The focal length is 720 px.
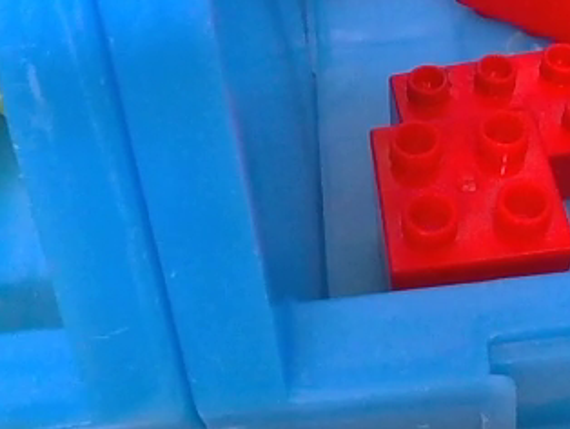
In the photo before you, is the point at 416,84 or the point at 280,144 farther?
the point at 416,84

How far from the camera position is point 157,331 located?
0.089 metres

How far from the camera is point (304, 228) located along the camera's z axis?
13.0 cm

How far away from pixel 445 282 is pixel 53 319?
0.297 ft

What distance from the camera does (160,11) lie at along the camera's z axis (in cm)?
7.3

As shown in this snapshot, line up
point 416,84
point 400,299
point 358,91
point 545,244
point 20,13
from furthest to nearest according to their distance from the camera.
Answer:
point 358,91
point 416,84
point 545,244
point 400,299
point 20,13

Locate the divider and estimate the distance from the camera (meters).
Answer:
(88, 124), 0.078 meters

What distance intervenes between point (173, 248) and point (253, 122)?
0.060 ft

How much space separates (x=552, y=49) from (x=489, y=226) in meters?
0.056

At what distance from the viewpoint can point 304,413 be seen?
0.311 feet

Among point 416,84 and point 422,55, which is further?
point 422,55

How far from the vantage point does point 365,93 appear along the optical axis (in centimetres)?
19.1

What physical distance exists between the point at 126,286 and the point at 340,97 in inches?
4.62

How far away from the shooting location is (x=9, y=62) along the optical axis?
77 millimetres

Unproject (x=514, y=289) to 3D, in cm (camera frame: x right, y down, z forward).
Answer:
(3.2, 1.0, 9.6)

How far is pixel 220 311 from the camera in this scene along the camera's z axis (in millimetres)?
87

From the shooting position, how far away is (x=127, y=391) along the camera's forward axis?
3.69 inches

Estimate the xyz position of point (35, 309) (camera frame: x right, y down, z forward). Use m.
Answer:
(-0.055, 0.021, 0.170)
